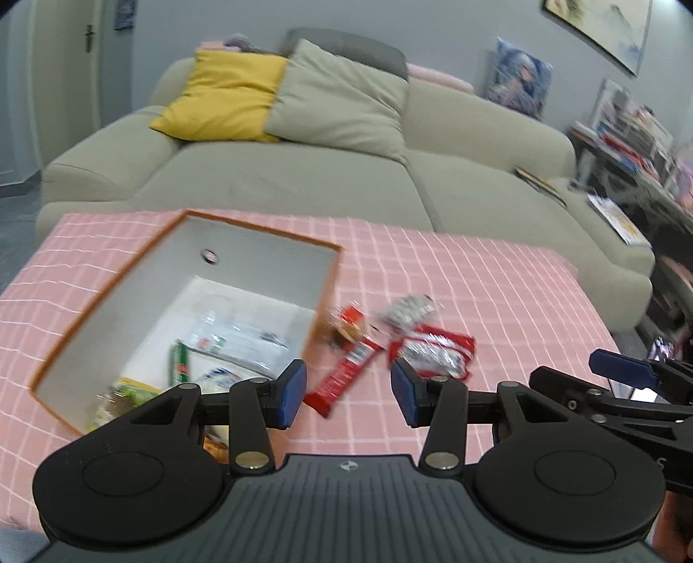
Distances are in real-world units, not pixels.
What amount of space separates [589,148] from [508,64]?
0.641m

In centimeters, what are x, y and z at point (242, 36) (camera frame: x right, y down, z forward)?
(-43.3, -104.6, 97.5)

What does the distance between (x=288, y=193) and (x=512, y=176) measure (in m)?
0.962

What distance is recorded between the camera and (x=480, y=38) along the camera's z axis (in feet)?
3.407

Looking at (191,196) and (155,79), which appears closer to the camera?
(191,196)

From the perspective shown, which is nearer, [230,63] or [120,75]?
[230,63]

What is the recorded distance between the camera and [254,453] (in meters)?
0.064

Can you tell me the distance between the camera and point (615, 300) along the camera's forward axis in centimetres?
84.3

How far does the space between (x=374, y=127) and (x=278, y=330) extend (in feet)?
2.548

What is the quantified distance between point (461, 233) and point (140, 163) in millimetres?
843

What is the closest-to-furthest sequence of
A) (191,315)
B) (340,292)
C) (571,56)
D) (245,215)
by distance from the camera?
(191,315) < (340,292) < (245,215) < (571,56)

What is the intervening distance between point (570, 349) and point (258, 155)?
2.831 ft

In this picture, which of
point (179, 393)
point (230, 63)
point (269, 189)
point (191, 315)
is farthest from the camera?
point (230, 63)

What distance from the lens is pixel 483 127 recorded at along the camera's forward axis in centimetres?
116.4

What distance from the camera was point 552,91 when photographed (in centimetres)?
117.7

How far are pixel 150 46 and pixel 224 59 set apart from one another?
56.7cm

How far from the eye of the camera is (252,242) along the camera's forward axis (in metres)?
0.387

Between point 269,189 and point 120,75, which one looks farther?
point 120,75

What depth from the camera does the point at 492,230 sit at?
2.502ft

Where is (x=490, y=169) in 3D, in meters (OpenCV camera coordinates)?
(0.567, -0.482, 1.137)

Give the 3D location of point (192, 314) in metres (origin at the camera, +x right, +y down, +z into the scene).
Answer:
(-0.206, 0.032, 0.396)

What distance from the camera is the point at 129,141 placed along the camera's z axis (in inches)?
27.28

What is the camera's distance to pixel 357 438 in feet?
1.049
